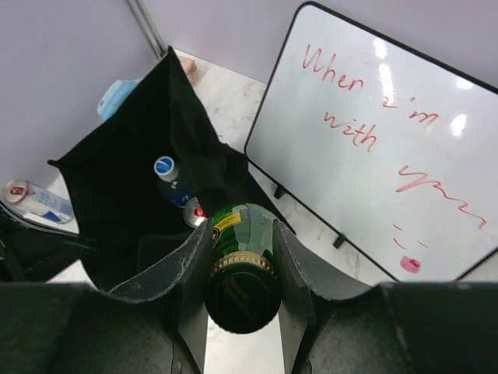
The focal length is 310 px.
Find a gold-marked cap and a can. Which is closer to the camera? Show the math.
Gold-marked cap: pixel (243, 299), depth ≈ 11.0 cm
Can: pixel (21, 194), depth ≈ 54.9 cm
Comparison: 11.0 < 54.9
Answer: gold-marked cap
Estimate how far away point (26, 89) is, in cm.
62.4
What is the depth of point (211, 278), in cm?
11.3
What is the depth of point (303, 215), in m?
0.584
